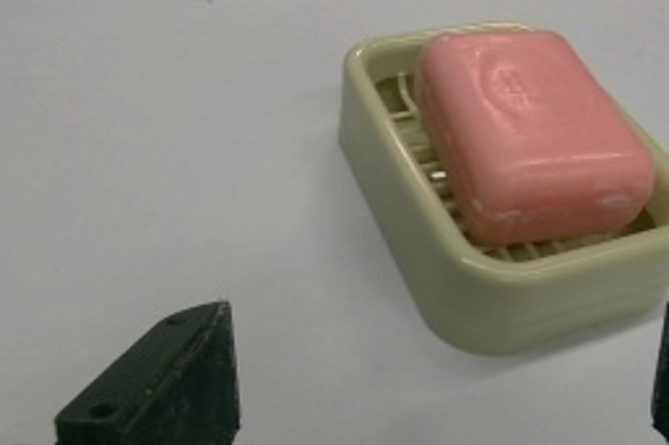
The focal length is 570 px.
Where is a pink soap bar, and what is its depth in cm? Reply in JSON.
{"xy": [542, 152], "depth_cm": 15.6}
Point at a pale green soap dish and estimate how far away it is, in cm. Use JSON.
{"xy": [511, 295], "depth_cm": 14.9}
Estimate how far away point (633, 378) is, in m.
0.165
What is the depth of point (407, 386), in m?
0.159
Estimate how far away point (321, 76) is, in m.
0.247
